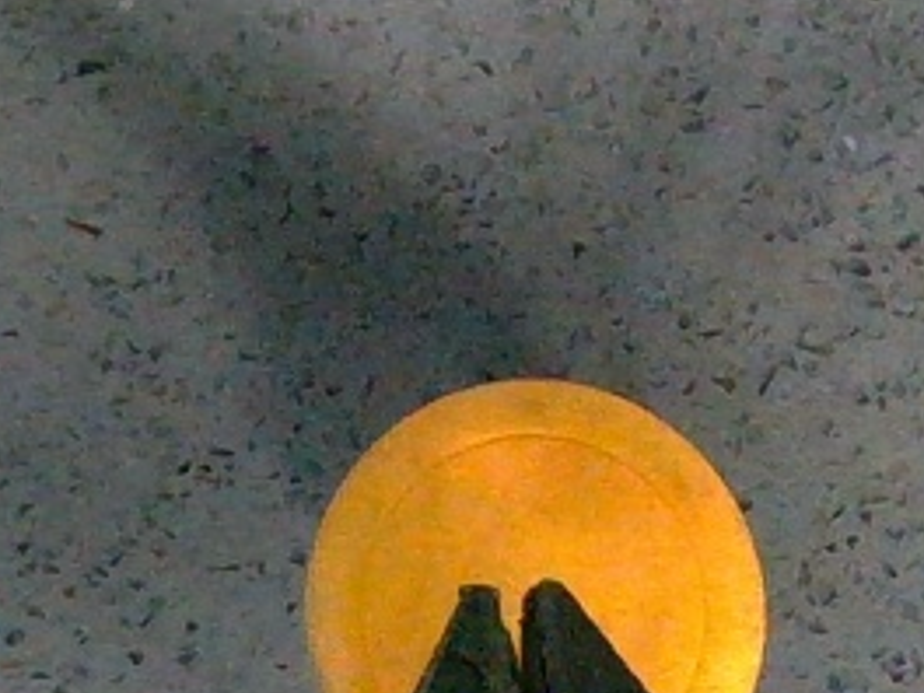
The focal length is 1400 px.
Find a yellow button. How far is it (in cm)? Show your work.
Pixel: (509, 488)
Endpoints: (309, 575), (760, 570)
Size in pixels = sqrt((760 - 309)**2 + (575 - 570)**2) = 451 px
Physical size ~ 3.8 cm
Distance = focal length * physical size / size in pixels = 1400 * 3.8 / 451 = 11.8 cm
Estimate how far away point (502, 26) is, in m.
0.204
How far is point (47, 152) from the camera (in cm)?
20.6
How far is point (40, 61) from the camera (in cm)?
20.9
